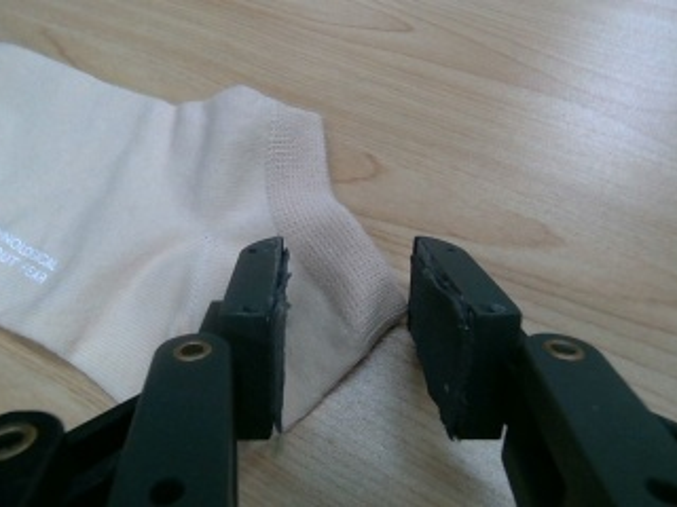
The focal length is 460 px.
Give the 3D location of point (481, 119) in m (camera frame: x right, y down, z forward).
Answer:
(0.043, -0.041, 0.142)

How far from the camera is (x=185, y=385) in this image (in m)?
0.059

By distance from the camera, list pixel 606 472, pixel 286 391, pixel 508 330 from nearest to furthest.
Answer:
1. pixel 606 472
2. pixel 508 330
3. pixel 286 391

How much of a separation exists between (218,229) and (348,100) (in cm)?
6.0

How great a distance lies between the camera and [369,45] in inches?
6.25

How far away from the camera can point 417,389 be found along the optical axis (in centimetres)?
10.3

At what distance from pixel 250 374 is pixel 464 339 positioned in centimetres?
3.3

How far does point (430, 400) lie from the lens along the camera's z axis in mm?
102

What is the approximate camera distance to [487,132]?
0.457ft

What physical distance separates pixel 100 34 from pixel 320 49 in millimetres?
82

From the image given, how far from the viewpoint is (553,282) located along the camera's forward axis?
0.116 m

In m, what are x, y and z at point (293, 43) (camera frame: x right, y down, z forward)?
(-0.016, -0.074, 0.160)

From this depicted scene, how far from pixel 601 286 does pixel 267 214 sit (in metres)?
0.085

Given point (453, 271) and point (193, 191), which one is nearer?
point (453, 271)

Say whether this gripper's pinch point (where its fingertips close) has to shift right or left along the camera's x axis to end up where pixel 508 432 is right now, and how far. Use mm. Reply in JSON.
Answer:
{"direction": "right", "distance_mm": 24}

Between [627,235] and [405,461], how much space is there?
0.081m

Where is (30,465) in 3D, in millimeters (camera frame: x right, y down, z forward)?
(-34, 24, 49)

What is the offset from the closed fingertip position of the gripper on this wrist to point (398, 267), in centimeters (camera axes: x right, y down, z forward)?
(1.3, -0.3, 0.5)

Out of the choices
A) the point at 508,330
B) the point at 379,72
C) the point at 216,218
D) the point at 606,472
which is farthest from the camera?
the point at 379,72

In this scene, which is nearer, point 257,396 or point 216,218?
point 257,396

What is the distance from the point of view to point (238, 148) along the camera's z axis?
136mm

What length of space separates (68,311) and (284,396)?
0.195 feet

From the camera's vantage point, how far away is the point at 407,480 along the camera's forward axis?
0.095 meters

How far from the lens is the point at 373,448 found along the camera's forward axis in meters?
0.097

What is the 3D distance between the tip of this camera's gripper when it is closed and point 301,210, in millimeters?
22

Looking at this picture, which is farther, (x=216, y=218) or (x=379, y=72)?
(x=379, y=72)

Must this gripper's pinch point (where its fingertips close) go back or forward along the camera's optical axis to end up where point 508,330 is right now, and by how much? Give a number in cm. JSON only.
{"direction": "back", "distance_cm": 4.3}
